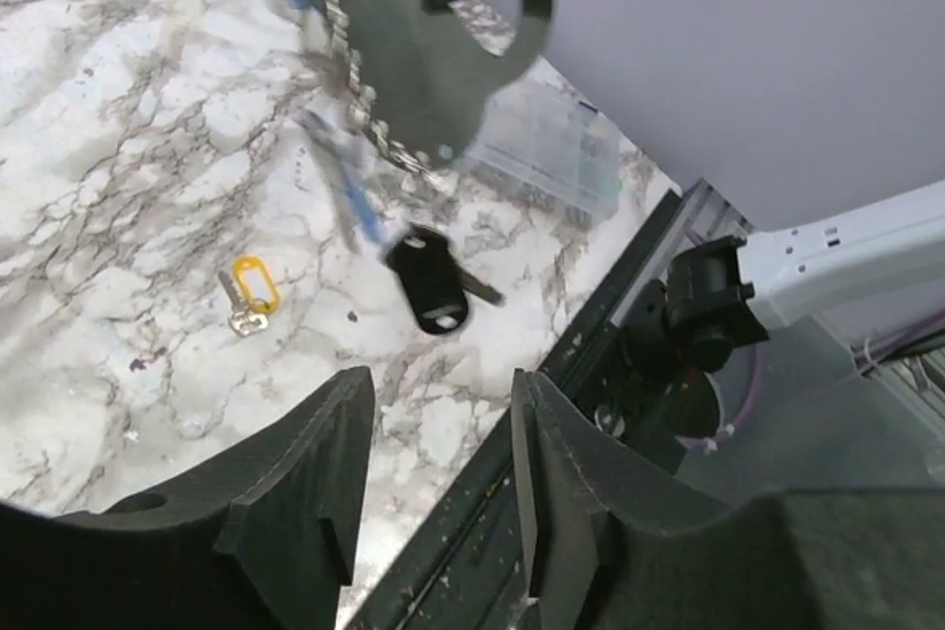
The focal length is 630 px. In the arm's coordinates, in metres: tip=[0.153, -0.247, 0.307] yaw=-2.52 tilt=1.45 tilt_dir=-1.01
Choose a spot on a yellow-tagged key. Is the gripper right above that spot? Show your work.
Yellow-tagged key: pixel (248, 265)
Spot straight below the gripper: (245, 577)
Error right in the image ≈ -0.037 m
Error up in the image ≈ 0.211 m
Image right, in the arm's axes = (cos(yaw), sin(yaw)) = (cos(-2.52), sin(-2.52)) = (-0.813, -0.582)
Image up, in the arm's axes = (-sin(yaw), cos(yaw)) = (0.582, -0.813)
Move = error right × image right + error up × image up = -0.037 × (-0.813, -0.582) + 0.211 × (0.582, -0.813) = (0.153, -0.150) m
Goal = tip + move = (0.153, -0.247) + (0.153, -0.150) = (0.306, -0.397) m
Length of the move = √(0.153² + (-0.150)²) = 0.214 m
Lined up (within 0.02 m)? 0.214 ≥ 0.02, so no
